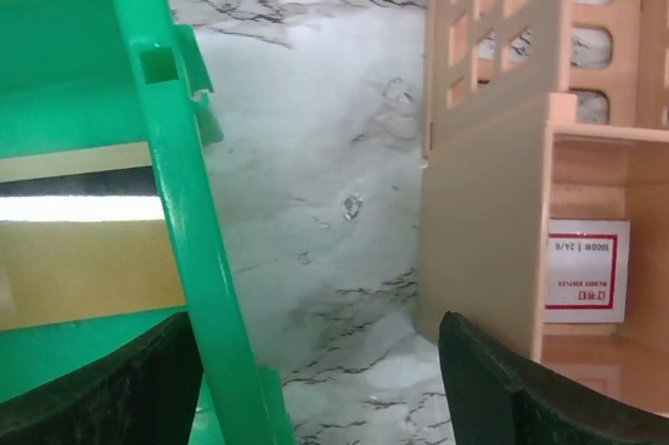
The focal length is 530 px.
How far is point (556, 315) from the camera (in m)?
0.19
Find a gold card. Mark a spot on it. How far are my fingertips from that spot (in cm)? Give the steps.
Where the fingertips would meet: pixel (320, 325), depth ~ 14.9 cm
Gold card: pixel (44, 240), depth ~ 17.5 cm
Forward = object depth - fingertip depth = 17.5 - 14.9 = 2.6 cm
Right of the fingertips ~ -9.3 cm
Down from the fingertips ~ -2.5 cm
Distance = sqrt(forward**2 + right**2 + down**2) = sqrt(2.6**2 + (-9.3)**2 + (-2.5)**2) = 10.0 cm
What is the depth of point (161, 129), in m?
0.11
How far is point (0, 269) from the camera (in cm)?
17.4
